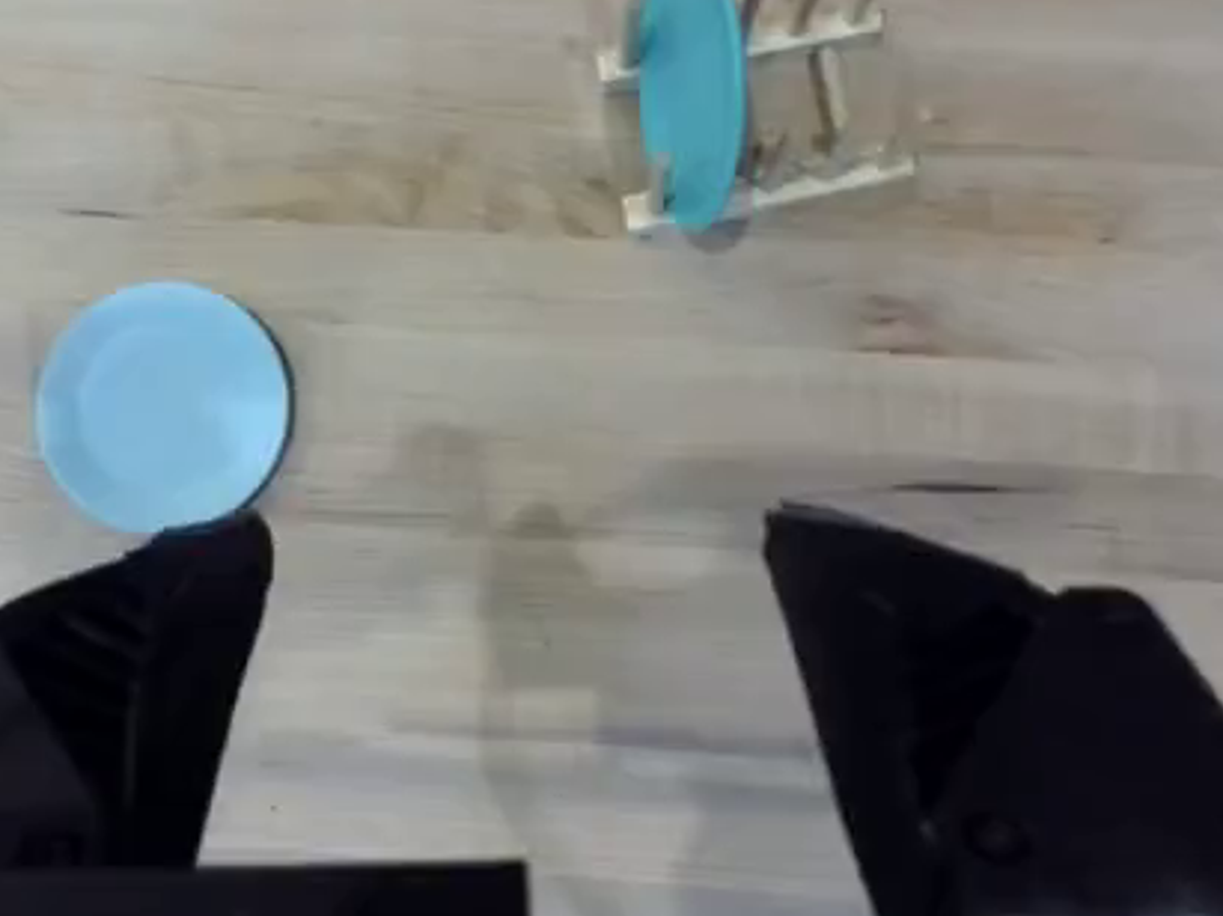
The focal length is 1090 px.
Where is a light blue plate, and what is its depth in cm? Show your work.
Location: (162, 402)
Opposite edges: (34, 408), (293, 408)
Apparent size = 293 - 34 = 259 px
Actual size ~ 11.9 cm
Distance from the camera = focal length * actual size / apparent size = 1090 * 11.9 / 259 = 50.1 cm
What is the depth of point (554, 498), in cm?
48.3
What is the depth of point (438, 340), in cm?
49.2
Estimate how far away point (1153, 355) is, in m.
0.475
